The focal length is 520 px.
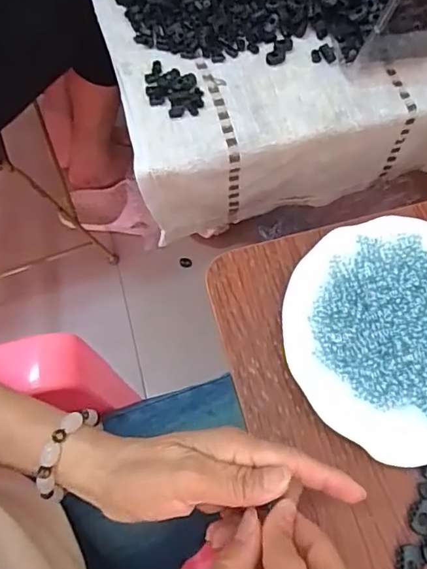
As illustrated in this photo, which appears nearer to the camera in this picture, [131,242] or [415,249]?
[415,249]

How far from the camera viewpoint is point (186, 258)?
38.77 inches

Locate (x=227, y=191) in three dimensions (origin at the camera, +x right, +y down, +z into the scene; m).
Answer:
(0.018, -0.105, 0.559)

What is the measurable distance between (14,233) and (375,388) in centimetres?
84.8

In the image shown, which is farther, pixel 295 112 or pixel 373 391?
pixel 295 112

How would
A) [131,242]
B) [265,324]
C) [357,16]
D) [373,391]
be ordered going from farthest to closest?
[131,242]
[357,16]
[265,324]
[373,391]

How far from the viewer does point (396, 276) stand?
40.2 cm

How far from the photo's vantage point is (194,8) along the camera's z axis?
548 millimetres

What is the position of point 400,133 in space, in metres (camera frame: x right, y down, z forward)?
(0.210, -0.170, 0.548)

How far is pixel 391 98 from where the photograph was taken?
52.7 cm

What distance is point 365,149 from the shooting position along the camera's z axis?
0.558m

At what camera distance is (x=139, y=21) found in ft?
1.836

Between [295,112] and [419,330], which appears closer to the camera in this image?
[419,330]

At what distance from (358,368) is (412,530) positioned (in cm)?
11.1

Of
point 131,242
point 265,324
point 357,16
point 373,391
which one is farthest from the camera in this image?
point 131,242

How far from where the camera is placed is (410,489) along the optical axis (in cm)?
36.9

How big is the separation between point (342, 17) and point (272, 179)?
0.634ft

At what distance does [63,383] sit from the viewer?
17.84 inches

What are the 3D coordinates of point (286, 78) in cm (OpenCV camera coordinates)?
(8.2, -22.7, 54.4)

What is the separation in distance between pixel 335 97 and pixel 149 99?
0.642 ft

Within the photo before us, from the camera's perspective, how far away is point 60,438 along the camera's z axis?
32.8 centimetres

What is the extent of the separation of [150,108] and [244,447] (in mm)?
363

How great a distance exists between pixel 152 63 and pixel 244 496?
1.445 feet
